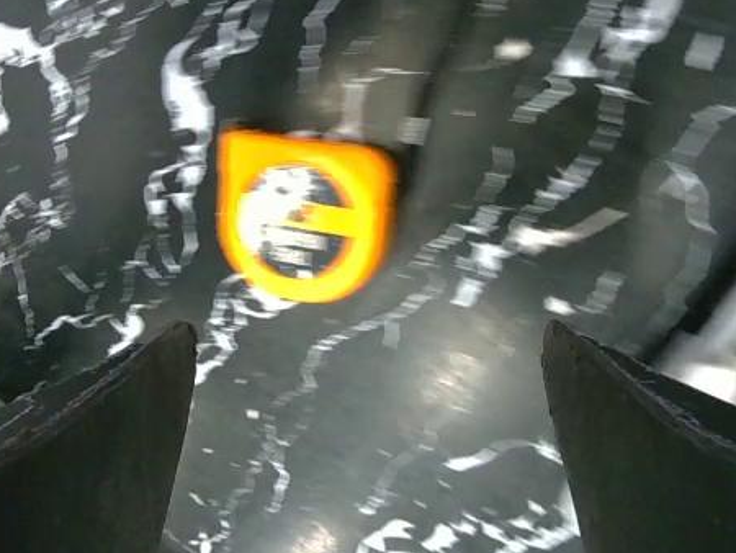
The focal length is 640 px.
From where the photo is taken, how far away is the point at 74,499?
0.091 meters

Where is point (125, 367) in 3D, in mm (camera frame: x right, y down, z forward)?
(-43, 16, 114)

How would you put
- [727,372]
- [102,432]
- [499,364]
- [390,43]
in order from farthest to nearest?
1. [499,364]
2. [390,43]
3. [727,372]
4. [102,432]

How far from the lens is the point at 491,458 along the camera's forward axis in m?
0.252

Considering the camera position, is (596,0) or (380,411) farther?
(380,411)

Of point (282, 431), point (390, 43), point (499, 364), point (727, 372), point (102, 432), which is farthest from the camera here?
point (282, 431)

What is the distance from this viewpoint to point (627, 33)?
0.201 m

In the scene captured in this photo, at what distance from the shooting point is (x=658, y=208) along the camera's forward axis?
0.213 meters

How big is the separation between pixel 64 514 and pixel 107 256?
198mm

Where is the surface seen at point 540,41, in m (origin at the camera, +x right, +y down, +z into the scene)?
(0.057, -0.078, 0.208)

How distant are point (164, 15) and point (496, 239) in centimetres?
14.8

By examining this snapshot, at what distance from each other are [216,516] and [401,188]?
0.172 meters

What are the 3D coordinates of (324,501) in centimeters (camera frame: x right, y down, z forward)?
(-1.8, 9.6, 27.6)

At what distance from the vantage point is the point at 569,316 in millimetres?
230

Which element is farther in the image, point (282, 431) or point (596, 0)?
point (282, 431)

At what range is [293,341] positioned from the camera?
10.19 inches

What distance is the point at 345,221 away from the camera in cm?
21.9

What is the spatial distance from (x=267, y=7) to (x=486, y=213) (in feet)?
0.353

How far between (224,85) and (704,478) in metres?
0.209

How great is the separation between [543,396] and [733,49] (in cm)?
13.4

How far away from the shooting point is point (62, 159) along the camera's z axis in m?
0.262

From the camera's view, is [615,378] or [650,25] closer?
[615,378]

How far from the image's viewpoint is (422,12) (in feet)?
0.704
